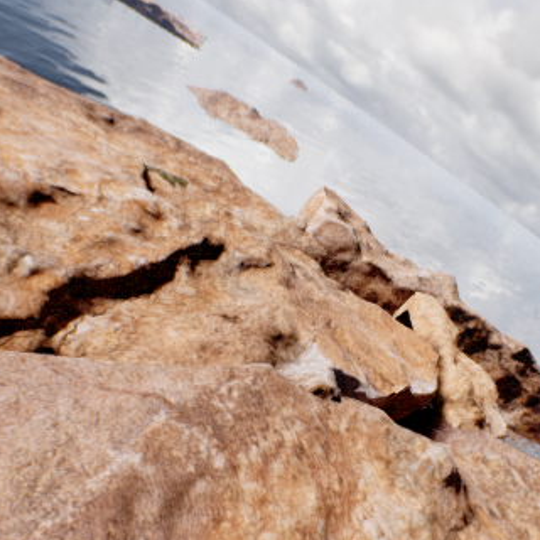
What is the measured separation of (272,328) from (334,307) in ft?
55.7

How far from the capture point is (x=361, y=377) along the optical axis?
1423 inches

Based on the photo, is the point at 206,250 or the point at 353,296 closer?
the point at 206,250

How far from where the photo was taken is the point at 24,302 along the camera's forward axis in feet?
89.8

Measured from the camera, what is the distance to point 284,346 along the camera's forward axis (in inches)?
1272

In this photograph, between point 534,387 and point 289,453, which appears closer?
point 289,453

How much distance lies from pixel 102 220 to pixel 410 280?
138 feet

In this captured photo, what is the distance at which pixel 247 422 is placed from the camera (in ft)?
78.3

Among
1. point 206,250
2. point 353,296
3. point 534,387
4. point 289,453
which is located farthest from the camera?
point 534,387

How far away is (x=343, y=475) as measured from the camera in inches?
1002

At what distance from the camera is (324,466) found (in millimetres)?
24959

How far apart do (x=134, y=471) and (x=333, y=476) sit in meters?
10.4

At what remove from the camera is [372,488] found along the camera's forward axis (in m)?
25.8

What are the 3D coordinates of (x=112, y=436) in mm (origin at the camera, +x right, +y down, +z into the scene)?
(-5550, 6076, 19922)

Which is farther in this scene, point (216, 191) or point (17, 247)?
point (216, 191)

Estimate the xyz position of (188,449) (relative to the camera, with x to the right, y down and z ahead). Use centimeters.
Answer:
(-302, 690, 2053)

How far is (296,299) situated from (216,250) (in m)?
7.06

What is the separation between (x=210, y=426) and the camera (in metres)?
22.2

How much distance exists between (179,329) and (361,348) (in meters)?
18.3

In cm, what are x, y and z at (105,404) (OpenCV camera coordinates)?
(-637, 543, 2213)

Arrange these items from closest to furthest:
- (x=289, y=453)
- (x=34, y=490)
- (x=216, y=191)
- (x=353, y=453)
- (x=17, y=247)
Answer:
(x=34, y=490), (x=289, y=453), (x=353, y=453), (x=17, y=247), (x=216, y=191)

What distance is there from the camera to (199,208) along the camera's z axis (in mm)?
44541

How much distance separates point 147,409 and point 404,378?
24.4 meters
